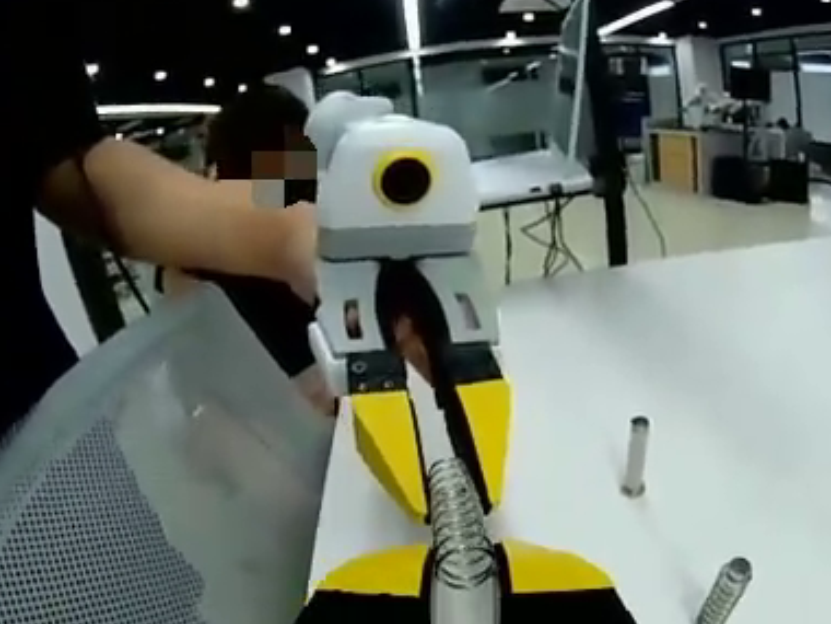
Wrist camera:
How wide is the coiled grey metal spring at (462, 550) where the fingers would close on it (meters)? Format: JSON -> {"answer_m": 0.016}
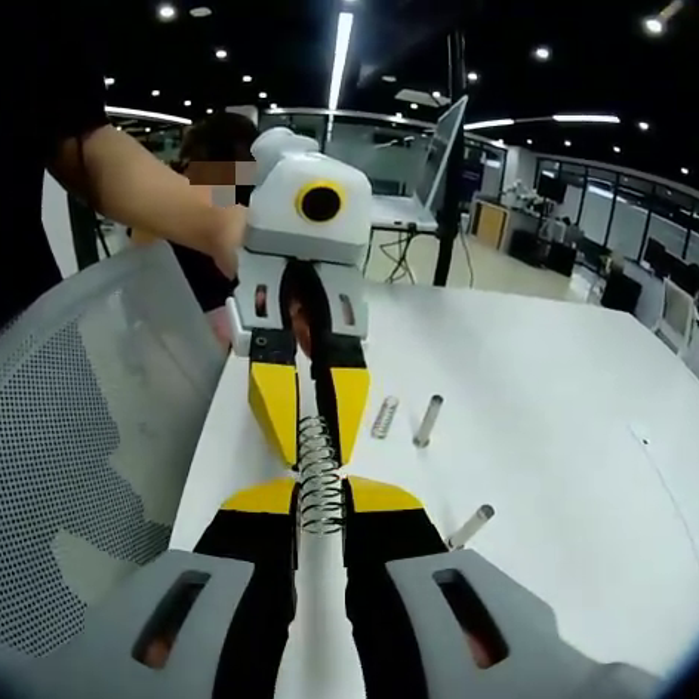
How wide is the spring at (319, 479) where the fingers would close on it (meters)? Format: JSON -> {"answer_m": 0.016}
